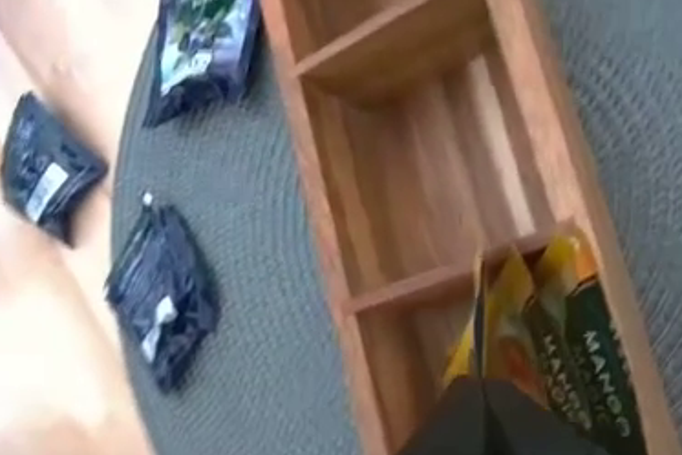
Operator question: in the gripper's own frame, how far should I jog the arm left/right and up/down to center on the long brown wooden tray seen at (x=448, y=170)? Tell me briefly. You'd move 0.2 centimeters to the left and 2.6 centimeters up.
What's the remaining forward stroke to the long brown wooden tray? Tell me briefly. 11.2 centimeters along the approach axis.
